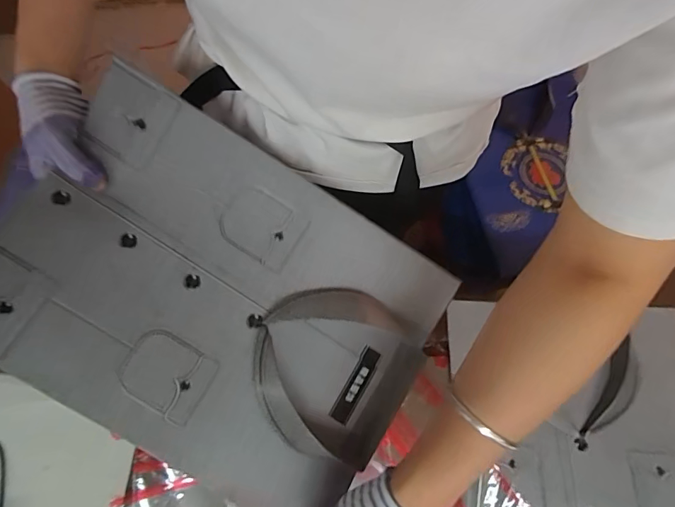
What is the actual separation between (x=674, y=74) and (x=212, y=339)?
0.359 metres

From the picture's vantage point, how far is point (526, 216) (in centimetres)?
72.9

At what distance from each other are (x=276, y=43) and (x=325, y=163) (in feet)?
0.517

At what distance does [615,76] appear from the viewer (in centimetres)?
20.4

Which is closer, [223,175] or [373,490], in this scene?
[373,490]

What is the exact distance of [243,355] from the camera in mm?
388

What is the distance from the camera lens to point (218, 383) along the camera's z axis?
0.379 m

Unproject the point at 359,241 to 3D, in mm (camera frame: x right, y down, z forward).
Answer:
(20, -12, 402)

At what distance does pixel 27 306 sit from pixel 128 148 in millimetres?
160

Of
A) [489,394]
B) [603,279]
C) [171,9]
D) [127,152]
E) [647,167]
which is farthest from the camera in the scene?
[171,9]

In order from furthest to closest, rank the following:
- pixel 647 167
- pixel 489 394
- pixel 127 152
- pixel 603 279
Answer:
1. pixel 127 152
2. pixel 489 394
3. pixel 603 279
4. pixel 647 167

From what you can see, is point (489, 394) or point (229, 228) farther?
point (229, 228)

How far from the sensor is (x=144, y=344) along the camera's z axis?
0.359 meters

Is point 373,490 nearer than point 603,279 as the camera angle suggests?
No

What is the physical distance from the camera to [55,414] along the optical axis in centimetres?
49.0

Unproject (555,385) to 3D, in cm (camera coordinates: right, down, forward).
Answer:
(14.5, 8.8, 30.2)

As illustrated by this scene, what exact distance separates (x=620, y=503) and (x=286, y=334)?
0.426 metres

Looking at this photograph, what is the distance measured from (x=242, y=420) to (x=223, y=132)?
0.266 metres

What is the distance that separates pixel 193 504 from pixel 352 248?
34.3 centimetres

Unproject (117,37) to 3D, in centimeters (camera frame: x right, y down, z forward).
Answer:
(-22.1, -21.7, 37.8)

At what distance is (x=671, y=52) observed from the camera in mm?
176

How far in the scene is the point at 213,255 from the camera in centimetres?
38.3

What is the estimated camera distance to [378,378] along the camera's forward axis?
1.384 feet
